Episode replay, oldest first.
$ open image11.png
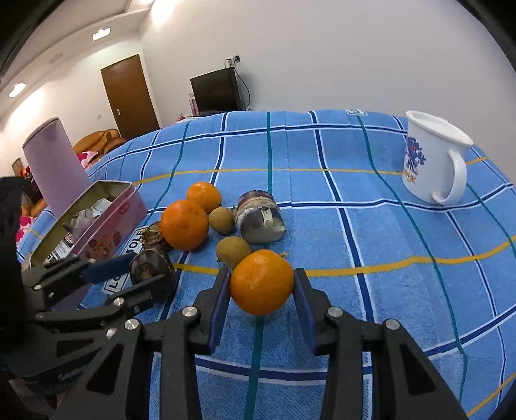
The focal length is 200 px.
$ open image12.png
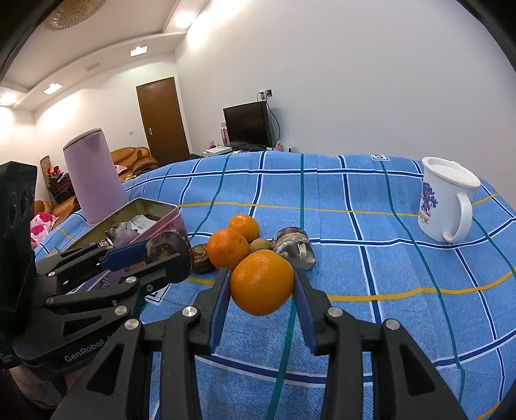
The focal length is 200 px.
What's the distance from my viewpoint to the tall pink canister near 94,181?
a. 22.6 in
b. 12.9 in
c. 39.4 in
b.
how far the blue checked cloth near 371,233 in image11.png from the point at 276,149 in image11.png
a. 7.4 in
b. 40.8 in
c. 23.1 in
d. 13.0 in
a.
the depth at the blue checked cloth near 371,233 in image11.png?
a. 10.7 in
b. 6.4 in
b.
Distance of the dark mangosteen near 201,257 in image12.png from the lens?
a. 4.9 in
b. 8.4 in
b.
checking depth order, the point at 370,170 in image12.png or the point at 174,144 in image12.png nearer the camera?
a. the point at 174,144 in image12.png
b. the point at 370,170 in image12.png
b.
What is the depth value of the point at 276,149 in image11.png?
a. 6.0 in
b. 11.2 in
b.
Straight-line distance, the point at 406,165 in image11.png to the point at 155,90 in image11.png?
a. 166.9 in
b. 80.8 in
a.
